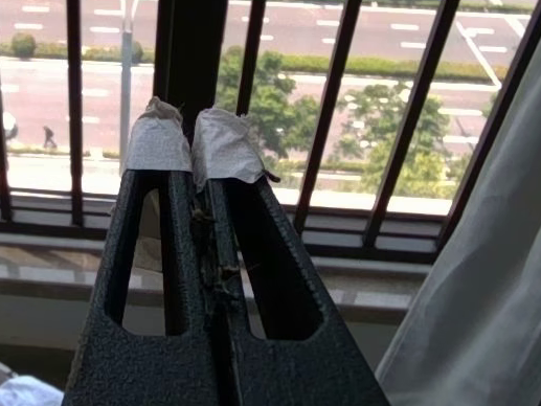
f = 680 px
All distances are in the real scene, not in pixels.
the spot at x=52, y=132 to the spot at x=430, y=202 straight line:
64.5 centimeters.
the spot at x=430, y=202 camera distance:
123.1 centimeters.
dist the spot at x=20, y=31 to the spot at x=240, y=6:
32.0 centimeters.
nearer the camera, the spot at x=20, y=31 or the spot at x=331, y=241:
The spot at x=20, y=31.
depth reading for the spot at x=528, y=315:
59.8 centimeters.
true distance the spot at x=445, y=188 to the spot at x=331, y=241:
20.5 centimeters.
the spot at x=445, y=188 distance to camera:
121.2 centimeters.
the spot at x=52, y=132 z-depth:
107.9 centimeters.
